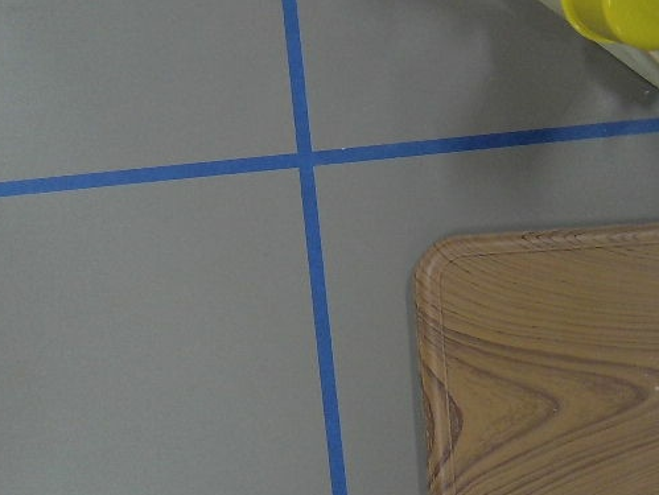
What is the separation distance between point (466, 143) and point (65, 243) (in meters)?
0.284

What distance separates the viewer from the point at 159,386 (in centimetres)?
40.8

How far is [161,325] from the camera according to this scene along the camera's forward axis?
0.411 metres

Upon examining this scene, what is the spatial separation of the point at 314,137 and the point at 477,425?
0.726ft

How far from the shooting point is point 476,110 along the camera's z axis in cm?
43.3

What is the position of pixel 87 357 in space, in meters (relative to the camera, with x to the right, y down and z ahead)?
(-0.164, 0.074, 0.407)

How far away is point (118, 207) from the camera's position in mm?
415

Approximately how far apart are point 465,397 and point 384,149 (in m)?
0.175

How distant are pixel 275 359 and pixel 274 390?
21 mm

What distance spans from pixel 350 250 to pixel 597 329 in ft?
0.559

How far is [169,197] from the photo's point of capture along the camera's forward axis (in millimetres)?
417

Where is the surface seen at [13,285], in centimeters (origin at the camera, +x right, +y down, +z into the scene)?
(-21.5, 2.6, 40.8)

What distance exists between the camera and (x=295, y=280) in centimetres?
41.8

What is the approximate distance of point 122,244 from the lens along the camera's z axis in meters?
0.413

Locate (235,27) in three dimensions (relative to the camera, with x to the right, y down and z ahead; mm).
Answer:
(-65, -152, 427)

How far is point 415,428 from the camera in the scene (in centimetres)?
41.5

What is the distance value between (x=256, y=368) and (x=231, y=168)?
0.454ft

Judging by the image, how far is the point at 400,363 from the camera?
0.417 m
